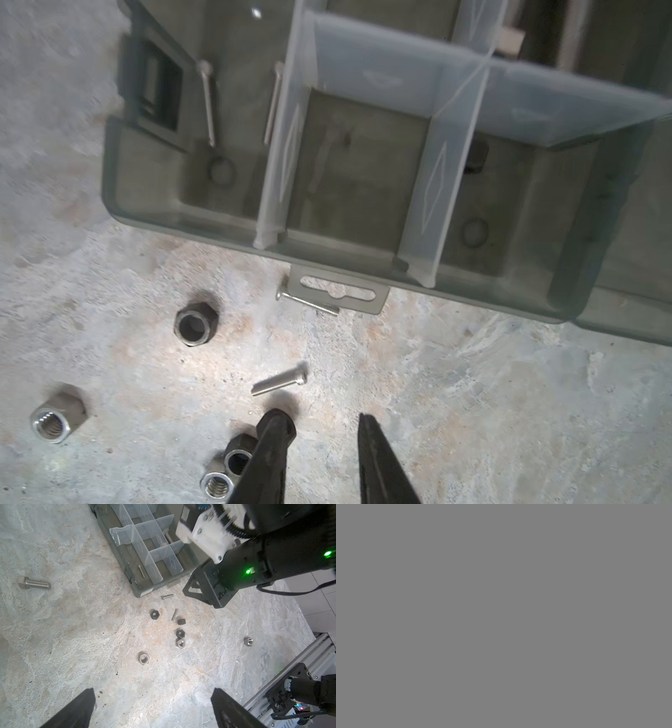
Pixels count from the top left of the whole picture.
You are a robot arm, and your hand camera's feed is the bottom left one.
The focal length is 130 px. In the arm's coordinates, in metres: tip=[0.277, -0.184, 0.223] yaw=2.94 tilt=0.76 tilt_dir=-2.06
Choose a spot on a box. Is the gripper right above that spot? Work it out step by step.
Box: at (148, 591)
Going straight down, the gripper lands at: (129, 669)
Gap right in the image ~ 0.037 m
Gap up in the image ~ 0.172 m
Image right, in the arm's axes = (cos(yaw), sin(yaw)) = (cos(2.94), sin(2.94)) = (-0.980, 0.200)
Image up, in the arm's axes = (-sin(yaw), cos(yaw)) = (-0.200, -0.980)
Move = gap right * image right + gap up * image up = 0.037 * (-0.980, 0.200) + 0.172 * (-0.200, -0.980) = (-0.071, -0.161) m
Goal = tip + move = (0.277, -0.184) + (-0.071, -0.161) = (0.206, -0.345) m
Distance to move = sqrt((-0.071)**2 + (-0.161)**2) = 0.176 m
Lined up (within 0.02 m)? 0.176 >= 0.02, so no
